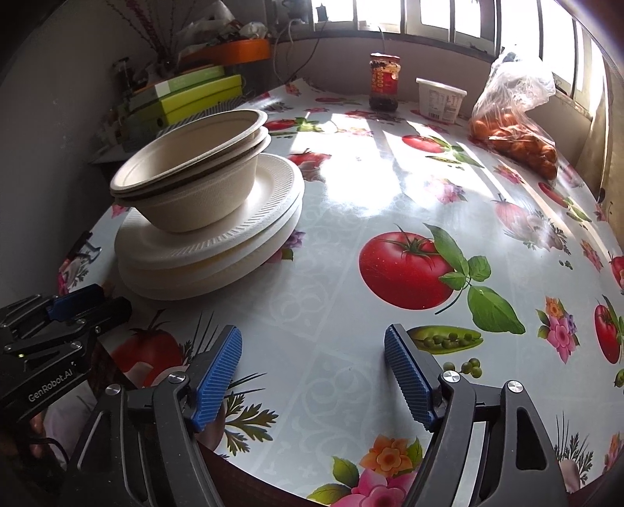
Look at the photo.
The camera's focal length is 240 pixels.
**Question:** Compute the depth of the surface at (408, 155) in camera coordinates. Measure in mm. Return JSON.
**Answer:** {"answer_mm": 267}

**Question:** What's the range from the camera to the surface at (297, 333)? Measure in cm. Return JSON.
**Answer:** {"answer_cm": 12.8}

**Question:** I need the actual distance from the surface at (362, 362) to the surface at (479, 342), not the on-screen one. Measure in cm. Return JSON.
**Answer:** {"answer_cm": 7.4}

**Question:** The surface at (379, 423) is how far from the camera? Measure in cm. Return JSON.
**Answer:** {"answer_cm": 9.3}

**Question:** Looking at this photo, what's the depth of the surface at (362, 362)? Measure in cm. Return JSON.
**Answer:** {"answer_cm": 11.5}

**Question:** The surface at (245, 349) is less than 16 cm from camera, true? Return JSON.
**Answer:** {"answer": true}

